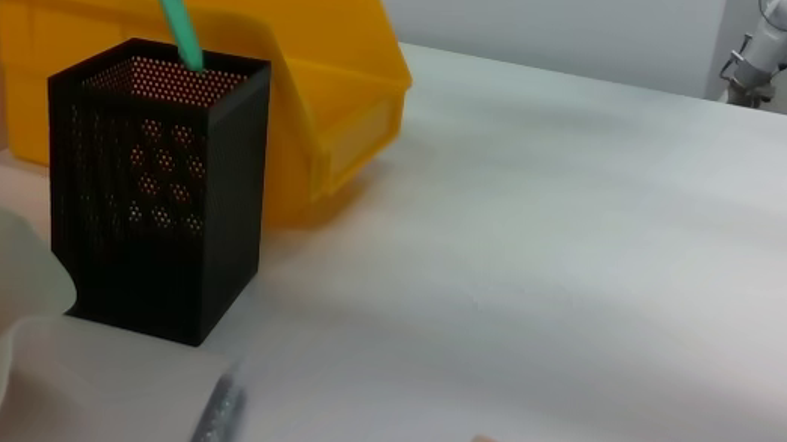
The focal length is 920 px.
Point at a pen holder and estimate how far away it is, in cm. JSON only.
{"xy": [157, 151], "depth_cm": 36.9}
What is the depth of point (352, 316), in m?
0.43
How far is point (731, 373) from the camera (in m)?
0.41
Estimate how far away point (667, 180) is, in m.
0.62
